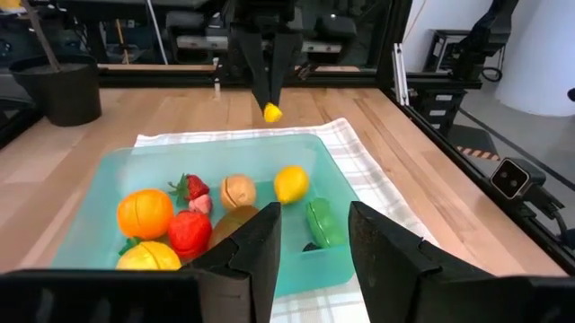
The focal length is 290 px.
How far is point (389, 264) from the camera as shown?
0.070 metres

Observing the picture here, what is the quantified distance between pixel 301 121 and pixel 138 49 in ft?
7.431

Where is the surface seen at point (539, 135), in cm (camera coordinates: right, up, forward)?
(210.7, 25.1, 243.2)

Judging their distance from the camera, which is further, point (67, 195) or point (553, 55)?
point (553, 55)

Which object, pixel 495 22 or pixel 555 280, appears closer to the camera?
pixel 555 280

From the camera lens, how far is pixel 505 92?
2.934 meters

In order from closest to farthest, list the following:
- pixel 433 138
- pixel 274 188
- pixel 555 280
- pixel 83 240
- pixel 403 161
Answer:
1. pixel 555 280
2. pixel 83 240
3. pixel 274 188
4. pixel 403 161
5. pixel 433 138

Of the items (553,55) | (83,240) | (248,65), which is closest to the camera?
(83,240)

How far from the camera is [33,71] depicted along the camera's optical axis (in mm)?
474

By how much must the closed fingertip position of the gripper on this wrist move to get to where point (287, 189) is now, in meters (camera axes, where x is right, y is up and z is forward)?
(-0.014, -0.011, 0.240)

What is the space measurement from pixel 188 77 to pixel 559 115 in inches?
137.56

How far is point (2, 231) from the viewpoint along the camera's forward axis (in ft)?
1.030

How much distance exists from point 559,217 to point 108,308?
1.510ft

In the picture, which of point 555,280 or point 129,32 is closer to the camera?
point 555,280

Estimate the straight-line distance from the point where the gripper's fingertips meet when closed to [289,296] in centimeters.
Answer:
19.3

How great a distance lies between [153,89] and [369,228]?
2.324 feet

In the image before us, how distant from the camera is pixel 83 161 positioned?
1.401 ft

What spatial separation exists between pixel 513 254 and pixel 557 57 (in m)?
3.230

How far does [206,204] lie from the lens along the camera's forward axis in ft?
1.107

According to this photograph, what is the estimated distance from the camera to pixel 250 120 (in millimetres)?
569

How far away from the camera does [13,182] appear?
381 mm

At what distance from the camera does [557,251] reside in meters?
0.328

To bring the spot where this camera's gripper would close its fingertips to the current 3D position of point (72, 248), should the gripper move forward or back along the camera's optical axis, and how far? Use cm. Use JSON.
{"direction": "forward", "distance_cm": 11.5}

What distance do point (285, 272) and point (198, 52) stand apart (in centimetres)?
23.7

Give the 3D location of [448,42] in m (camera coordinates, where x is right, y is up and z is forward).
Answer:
(1.786, 1.376, 3.248)

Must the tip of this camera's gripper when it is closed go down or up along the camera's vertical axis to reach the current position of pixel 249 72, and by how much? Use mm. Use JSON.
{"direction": "up", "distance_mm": 115}

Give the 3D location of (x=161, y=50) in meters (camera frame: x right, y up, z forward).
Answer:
(-0.420, 0.372, 0.942)
